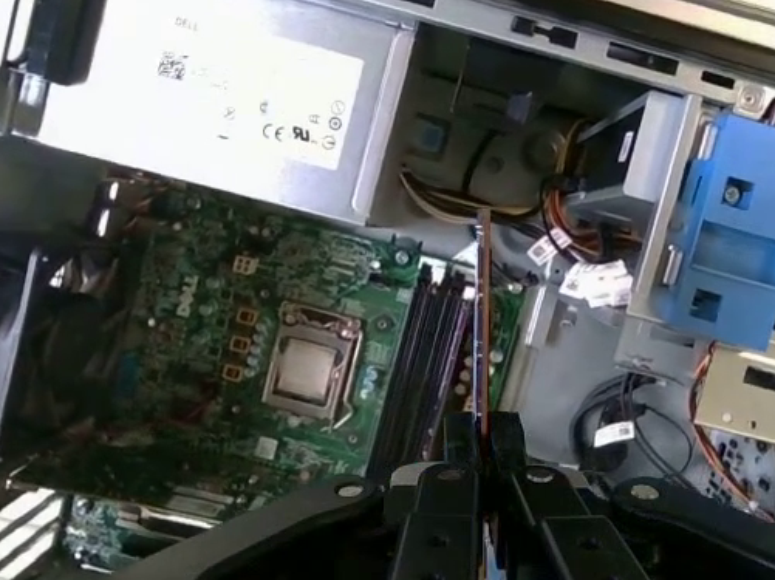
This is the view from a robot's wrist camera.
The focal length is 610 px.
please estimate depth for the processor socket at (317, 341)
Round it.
38 cm
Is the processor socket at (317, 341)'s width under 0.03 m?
No
